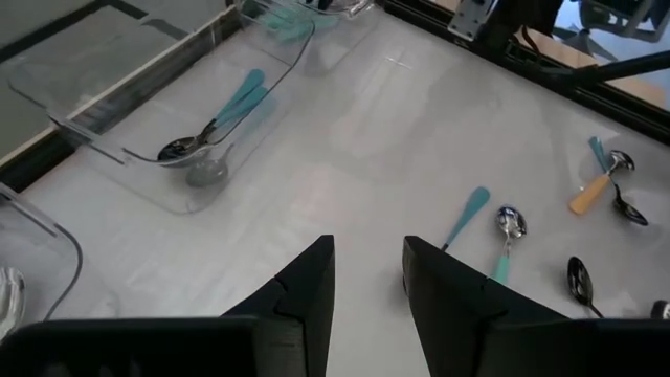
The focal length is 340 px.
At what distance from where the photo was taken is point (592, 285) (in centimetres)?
38.8

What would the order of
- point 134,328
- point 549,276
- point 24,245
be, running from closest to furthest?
1. point 134,328
2. point 24,245
3. point 549,276

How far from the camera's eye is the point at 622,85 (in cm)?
60.4

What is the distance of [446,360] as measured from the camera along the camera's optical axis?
2.93 inches

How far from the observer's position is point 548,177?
1.586 ft

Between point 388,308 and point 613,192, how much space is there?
0.398 meters

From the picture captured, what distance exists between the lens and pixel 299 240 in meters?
0.368

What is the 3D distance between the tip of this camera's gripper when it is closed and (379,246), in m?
0.277

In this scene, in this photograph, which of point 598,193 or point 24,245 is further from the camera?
point 598,193

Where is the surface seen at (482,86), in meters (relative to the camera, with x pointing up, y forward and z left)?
(0.178, 0.569, -0.243)

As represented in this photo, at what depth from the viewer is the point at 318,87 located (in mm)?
493

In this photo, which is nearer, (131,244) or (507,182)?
(131,244)

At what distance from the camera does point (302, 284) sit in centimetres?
7.2

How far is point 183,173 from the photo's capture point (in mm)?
383

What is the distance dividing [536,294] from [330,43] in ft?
1.521

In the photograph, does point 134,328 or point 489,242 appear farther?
point 489,242

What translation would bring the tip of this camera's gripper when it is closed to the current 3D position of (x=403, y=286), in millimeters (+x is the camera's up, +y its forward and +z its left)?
(-82, 253, -60)

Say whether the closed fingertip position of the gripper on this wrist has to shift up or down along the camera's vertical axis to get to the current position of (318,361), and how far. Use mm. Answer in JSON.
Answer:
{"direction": "down", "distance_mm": 18}

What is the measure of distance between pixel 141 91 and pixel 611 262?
62.8 centimetres

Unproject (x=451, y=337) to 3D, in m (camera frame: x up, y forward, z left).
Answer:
(-0.031, 0.071, -0.024)

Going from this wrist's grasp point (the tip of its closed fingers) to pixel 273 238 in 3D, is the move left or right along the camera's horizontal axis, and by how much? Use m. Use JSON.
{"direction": "left", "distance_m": 0.079}

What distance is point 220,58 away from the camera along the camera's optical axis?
48.7cm

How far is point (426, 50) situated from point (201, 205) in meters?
0.460

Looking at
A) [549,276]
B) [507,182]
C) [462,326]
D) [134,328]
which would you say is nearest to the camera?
[134,328]

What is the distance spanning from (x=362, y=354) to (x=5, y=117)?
1.496ft

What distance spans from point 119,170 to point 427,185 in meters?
0.362

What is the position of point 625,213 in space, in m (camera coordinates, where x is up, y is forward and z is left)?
(-0.029, 0.459, -0.393)
